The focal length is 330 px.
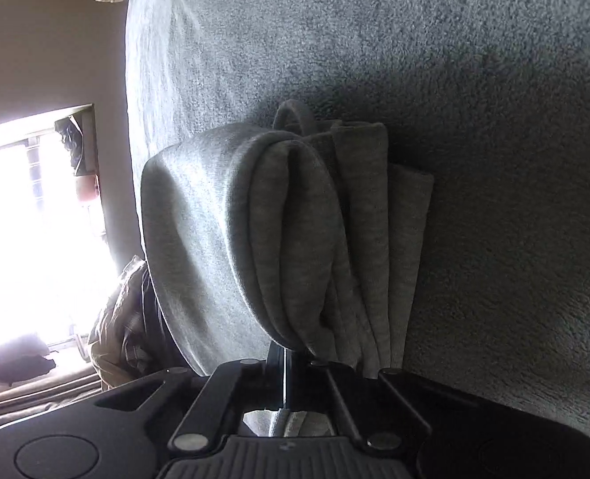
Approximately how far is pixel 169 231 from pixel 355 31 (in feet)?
0.575

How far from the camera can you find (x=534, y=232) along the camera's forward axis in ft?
0.243

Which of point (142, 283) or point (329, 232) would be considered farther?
point (142, 283)

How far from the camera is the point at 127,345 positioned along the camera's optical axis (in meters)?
0.467

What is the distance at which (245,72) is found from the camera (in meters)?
0.193

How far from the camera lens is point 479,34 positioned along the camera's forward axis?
7.2cm

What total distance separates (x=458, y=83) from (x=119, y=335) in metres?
0.591

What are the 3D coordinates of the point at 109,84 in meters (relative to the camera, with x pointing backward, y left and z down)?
(-1.310, 0.896, -0.782)

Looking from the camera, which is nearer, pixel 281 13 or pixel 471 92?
pixel 471 92

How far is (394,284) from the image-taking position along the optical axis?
103 millimetres

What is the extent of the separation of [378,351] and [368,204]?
0.166 ft

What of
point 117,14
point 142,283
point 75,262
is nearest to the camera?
point 142,283

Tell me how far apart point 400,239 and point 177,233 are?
0.156 meters

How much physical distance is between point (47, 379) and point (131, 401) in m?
2.088

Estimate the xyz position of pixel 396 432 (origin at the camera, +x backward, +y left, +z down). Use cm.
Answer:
(-5.8, -2.1, 3.9)

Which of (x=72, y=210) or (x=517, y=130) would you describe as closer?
(x=517, y=130)

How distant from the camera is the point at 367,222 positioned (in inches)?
3.69

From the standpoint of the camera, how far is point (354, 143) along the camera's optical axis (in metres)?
0.092

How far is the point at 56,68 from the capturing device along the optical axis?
3.710 feet

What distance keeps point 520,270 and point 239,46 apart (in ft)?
0.671

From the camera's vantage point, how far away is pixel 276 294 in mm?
89

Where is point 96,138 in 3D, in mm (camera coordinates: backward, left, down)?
(-1386, 982, -528)

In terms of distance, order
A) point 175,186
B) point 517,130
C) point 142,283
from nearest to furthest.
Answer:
point 517,130 < point 175,186 < point 142,283
